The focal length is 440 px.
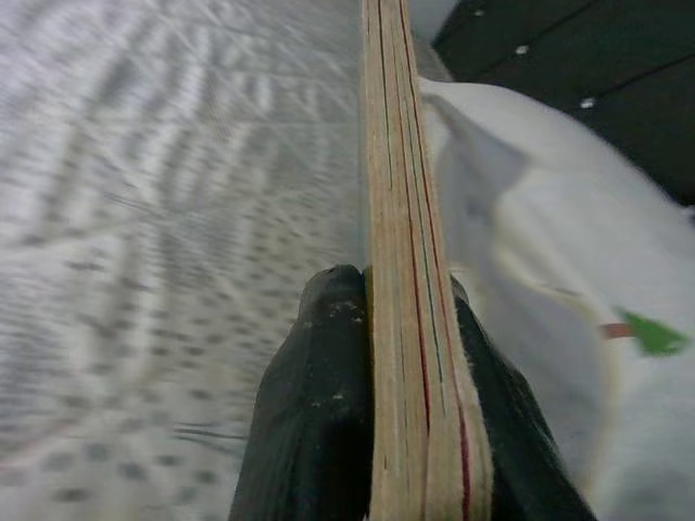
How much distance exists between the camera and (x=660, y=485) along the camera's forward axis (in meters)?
0.250

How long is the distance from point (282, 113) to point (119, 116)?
191mm

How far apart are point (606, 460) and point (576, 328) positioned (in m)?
0.085

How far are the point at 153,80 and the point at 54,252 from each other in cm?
22.6

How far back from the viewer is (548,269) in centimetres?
33.7

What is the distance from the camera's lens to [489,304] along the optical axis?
0.376m

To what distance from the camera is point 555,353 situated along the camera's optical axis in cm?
30.6

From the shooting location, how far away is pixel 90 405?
20.0cm

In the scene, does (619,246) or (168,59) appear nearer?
(619,246)

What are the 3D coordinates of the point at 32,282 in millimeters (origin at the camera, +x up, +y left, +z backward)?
(-12, 160, -223)

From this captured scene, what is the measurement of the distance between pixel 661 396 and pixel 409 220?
0.267 m

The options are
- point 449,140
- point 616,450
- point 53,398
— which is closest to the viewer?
point 53,398

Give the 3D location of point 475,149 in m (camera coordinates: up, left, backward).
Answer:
(0.117, -0.134, -0.465)

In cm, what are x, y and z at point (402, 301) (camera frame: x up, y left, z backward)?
(-0.6, -0.8, -6.9)

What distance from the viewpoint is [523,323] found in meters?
0.336

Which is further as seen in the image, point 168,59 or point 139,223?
point 168,59

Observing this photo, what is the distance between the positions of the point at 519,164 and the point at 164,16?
1.384 feet

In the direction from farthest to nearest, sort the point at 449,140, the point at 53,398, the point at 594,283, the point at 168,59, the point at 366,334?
the point at 449,140, the point at 168,59, the point at 594,283, the point at 53,398, the point at 366,334

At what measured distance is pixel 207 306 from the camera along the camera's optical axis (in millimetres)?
268

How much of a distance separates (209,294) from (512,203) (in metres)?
0.267

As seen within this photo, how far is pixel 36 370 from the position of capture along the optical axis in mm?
198

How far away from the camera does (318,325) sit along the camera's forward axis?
6.7 cm

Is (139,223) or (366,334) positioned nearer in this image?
(366,334)
